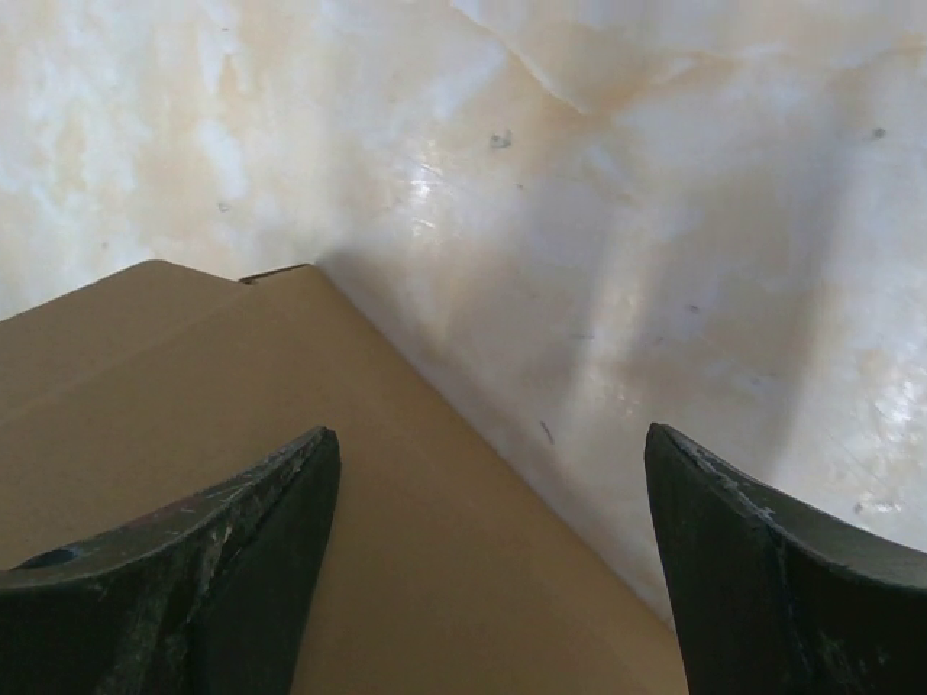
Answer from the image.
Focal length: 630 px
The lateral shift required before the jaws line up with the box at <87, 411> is 93 millimeters to the left.
